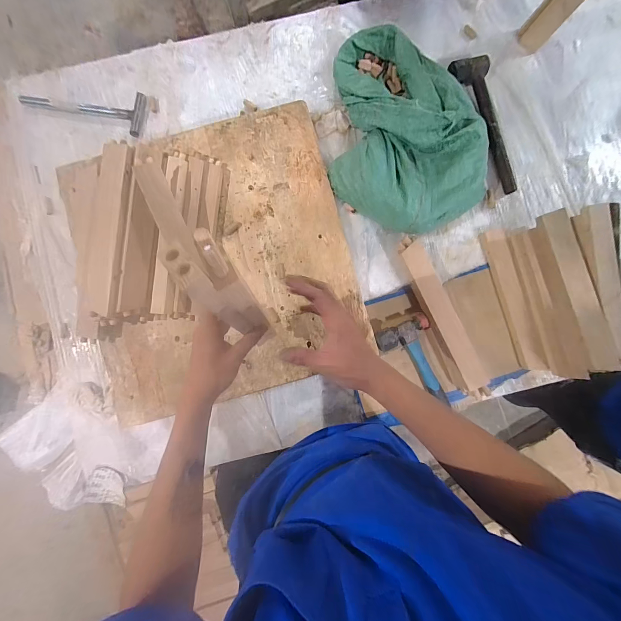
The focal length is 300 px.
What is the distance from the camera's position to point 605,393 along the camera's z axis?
0.657 metres

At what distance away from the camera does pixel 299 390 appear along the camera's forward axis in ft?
2.245

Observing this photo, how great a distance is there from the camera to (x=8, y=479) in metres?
1.553

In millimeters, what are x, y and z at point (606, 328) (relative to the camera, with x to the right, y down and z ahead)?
(620, 38, 618)

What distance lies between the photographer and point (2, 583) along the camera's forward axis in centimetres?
157.4

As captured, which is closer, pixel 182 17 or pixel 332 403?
pixel 332 403

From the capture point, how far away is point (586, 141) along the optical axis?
28.42 inches

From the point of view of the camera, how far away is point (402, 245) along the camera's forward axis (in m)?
0.643

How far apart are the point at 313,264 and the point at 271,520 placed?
469 millimetres

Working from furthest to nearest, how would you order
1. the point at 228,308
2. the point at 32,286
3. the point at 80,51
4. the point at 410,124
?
1. the point at 80,51
2. the point at 32,286
3. the point at 410,124
4. the point at 228,308

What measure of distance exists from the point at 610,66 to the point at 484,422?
1428 millimetres

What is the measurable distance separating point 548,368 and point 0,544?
2.604 meters

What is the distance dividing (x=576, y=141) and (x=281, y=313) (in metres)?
0.829

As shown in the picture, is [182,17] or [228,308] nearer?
[228,308]

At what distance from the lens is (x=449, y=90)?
0.627m

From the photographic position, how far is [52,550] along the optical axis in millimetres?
1624

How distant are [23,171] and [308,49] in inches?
28.59

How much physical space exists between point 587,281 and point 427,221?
0.343 meters

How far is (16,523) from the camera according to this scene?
62.06 inches

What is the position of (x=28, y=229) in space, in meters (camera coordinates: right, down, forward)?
(-0.652, -0.186, 0.682)

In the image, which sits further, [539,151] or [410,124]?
[539,151]

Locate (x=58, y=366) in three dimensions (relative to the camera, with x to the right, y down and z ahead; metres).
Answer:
(-0.581, 0.129, 0.681)

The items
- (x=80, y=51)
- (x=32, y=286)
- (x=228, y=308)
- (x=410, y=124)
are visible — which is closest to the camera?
(x=228, y=308)
